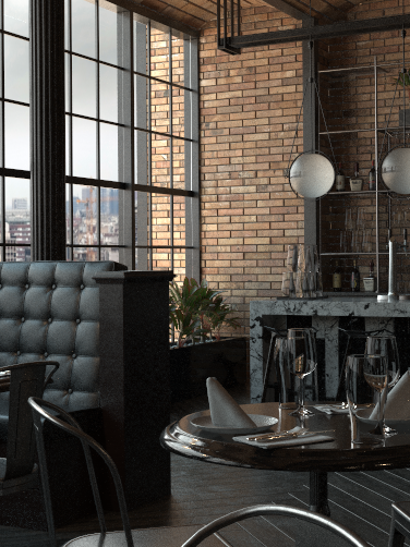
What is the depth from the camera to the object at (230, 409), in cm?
255.2
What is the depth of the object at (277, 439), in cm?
239.3
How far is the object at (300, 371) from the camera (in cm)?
278.0
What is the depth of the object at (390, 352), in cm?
247.7
